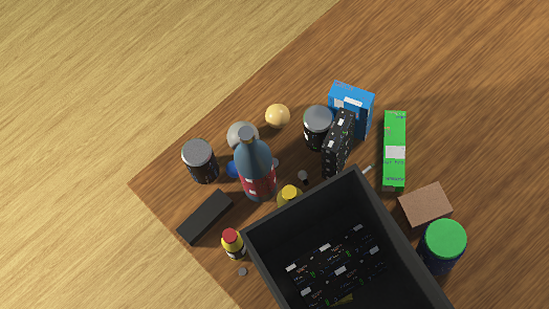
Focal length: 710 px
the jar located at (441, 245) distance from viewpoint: 1.36 meters
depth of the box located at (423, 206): 1.51 meters
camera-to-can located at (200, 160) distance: 1.50 meters
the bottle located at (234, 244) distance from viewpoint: 1.43 meters
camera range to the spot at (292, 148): 1.62 meters
